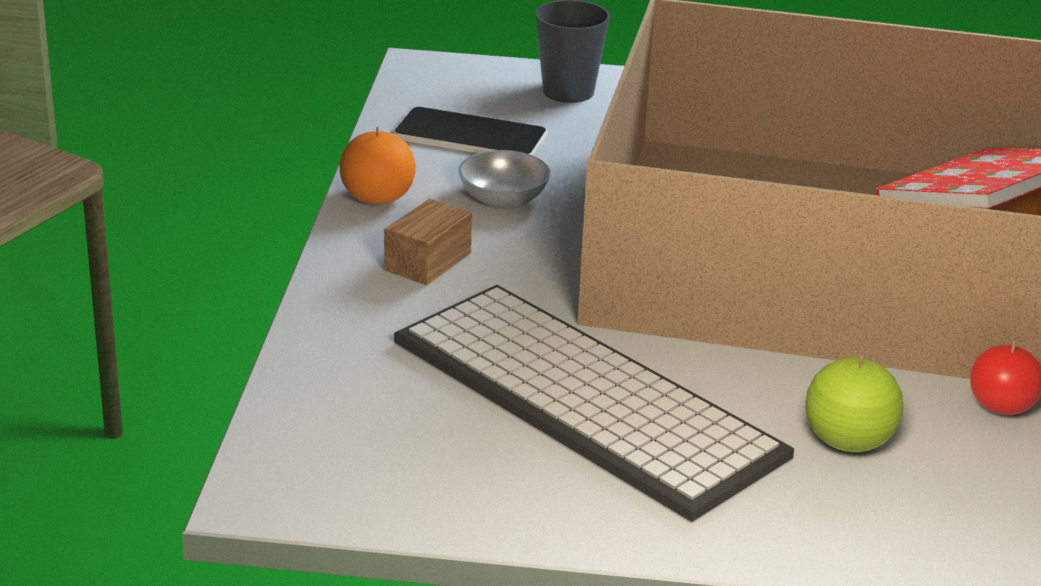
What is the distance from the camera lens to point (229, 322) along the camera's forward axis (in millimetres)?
3249

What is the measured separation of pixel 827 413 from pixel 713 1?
311.6cm

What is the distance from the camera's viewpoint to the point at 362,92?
4.06 meters

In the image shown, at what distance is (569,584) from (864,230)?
43.0 centimetres

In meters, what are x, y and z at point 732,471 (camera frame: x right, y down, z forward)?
(0.173, 0.145, 1.552)

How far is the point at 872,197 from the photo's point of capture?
164.5cm

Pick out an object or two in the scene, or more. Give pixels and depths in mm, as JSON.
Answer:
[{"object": "cup", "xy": [570, 47], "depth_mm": 2142}, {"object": "bowl", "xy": [504, 177], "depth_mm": 2004}]

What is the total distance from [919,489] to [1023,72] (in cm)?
59.7

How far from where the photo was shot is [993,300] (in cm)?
167.1

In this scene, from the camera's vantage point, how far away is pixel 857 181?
6.684 feet

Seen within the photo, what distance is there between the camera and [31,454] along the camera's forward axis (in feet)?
9.52

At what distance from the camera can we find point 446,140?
2.07 m

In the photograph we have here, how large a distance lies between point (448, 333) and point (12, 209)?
3.636 ft

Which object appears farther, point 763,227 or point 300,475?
point 763,227

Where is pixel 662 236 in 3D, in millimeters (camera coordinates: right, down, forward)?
(127, -50, 1706)

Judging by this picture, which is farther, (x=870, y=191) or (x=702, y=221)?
(x=870, y=191)

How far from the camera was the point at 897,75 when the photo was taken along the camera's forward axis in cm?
200.4

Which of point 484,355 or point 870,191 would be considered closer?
point 484,355
